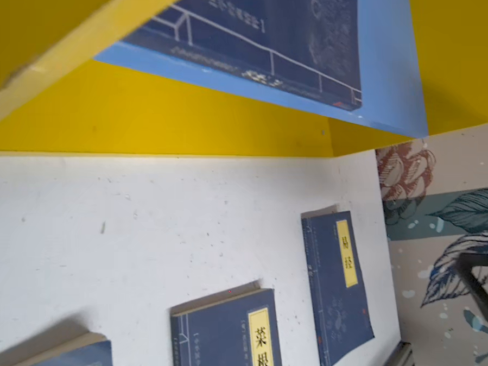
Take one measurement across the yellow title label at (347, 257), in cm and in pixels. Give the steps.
Physical size ~ 9.3 cm
Edge pixels: (341, 220), (352, 285)
Apparent size = sqrt((352 - 341)**2 + (285 - 220)**2) = 66 px
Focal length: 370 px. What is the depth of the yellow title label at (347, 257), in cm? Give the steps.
Depth = focal length * physical size / apparent size = 370 * 9.3 / 66 = 52.1 cm
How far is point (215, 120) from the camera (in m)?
0.35
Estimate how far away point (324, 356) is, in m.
0.47
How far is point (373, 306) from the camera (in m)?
0.66
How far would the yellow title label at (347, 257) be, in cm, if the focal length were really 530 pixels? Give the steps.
Depth = focal length * physical size / apparent size = 530 * 9.3 / 66 = 74.7 cm
